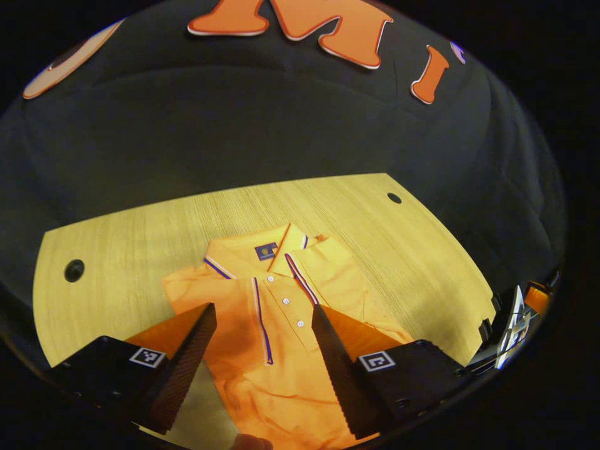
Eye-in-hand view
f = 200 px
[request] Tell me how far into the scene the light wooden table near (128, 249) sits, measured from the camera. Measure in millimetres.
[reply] 266 mm.
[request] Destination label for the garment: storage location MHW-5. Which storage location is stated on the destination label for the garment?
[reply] The stated storage location is MHW-5.
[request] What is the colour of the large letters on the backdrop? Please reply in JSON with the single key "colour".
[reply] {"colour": "orange"}
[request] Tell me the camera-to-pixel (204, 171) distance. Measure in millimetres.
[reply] 367 mm.
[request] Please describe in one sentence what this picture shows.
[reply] A two-jawed gripper is positioned over a short-sleeved garment with a collar lying on a wooden table, with large letters on a dark backdrop behind it.
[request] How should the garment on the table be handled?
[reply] Grasp the fabric gently at its edges and avoid pulling on the buttons.
